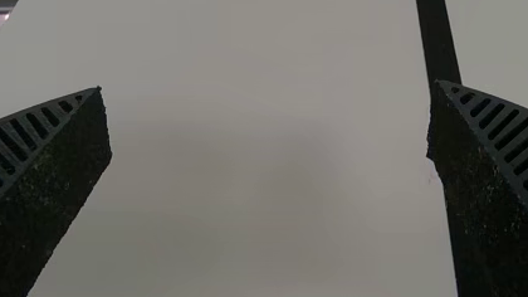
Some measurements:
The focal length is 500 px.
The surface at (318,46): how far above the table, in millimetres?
0 millimetres
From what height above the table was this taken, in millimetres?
278 millimetres
